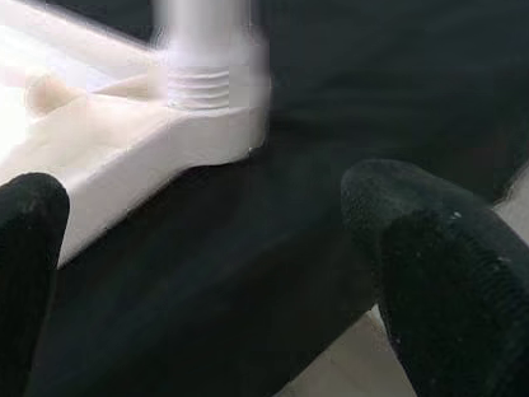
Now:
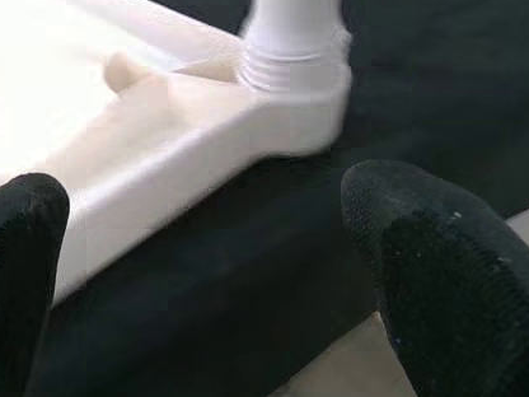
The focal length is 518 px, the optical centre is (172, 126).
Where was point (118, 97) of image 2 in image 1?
[42, 121]
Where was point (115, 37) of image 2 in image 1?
[42, 58]
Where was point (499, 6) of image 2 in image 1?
[416, 8]
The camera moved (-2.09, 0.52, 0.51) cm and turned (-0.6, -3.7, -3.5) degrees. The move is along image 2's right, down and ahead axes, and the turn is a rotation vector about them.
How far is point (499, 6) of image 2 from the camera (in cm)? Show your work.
Match in image 1: (416, 8)
Lens distortion: small
Corrected for the turn = (416, 8) rotated by (0.6, 3.7, 3.5) degrees = (466, 15)
Shift in x = 466 − 499 = -33 px
Pixels from centre = 466 − 172 = 294 px
Depth = (focal length × move right − pixels from centre × move ahead) ÷ shift = (518 × (-2.09) − 294 × 0.51) ÷ (-33) = (-1082.62 − 149.94) ÷ (-33) = -1232.56 ÷ (-33) = 37.4 cm
